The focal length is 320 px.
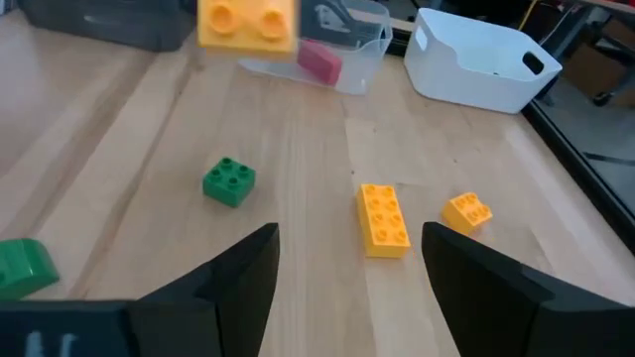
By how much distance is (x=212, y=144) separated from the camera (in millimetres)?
293

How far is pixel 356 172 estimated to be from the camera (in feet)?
1.017

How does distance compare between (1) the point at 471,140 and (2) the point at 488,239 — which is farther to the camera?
(1) the point at 471,140

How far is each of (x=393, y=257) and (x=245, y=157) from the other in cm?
15.3

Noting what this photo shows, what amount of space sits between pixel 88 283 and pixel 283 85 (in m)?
0.277

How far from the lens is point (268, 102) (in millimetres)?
355

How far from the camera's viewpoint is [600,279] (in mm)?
285

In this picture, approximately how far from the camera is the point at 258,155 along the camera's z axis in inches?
11.67

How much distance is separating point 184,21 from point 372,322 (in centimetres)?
38.8

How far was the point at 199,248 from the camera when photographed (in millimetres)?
222

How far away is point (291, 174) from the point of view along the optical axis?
0.947 ft

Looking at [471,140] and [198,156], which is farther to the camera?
[471,140]

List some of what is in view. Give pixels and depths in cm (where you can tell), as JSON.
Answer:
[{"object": "clear tray", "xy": [342, 45]}, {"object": "green block", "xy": [229, 182], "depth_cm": 24.6}]

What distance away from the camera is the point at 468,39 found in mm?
491

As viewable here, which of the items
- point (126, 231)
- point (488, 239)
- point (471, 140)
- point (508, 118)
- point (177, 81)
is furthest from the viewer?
point (508, 118)

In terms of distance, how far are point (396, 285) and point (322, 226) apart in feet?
0.231

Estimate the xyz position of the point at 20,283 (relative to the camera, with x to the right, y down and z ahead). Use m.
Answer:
(-0.160, 0.055, 0.171)

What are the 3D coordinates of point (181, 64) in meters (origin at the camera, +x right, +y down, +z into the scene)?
(-0.158, -0.133, 0.368)
